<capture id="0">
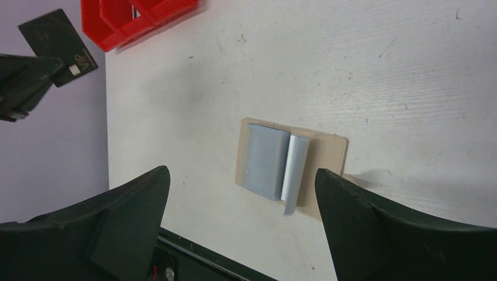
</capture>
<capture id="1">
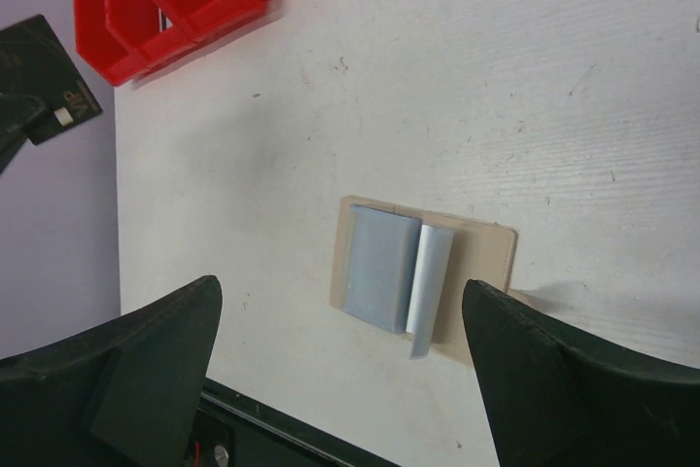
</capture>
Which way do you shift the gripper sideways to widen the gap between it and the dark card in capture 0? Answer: right
